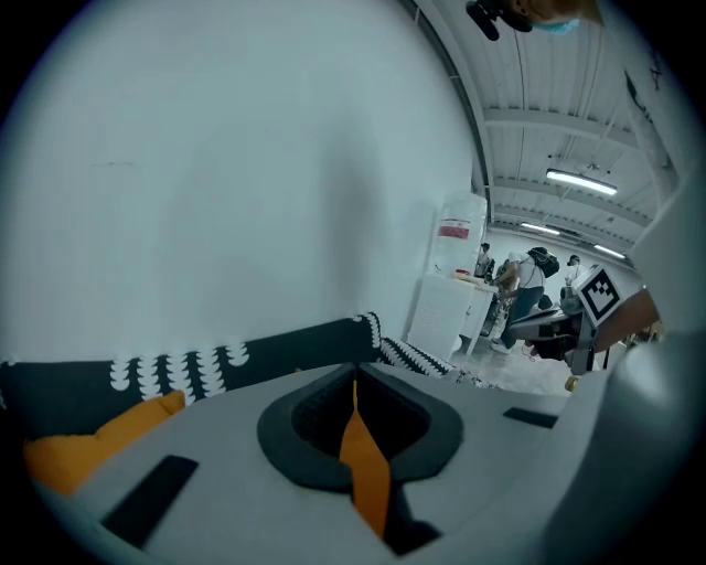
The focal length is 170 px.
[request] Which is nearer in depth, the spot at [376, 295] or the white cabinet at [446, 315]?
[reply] The spot at [376, 295].
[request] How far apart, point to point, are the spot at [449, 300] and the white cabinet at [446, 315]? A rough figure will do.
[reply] Approx. 8 cm.
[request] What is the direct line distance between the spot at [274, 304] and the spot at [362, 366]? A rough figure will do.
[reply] Approx. 35 cm.
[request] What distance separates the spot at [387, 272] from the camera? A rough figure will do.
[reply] Approx. 71 cm.
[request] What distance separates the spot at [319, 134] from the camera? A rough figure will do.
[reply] Approx. 34 cm.
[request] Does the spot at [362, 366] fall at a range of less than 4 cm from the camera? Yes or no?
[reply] No.
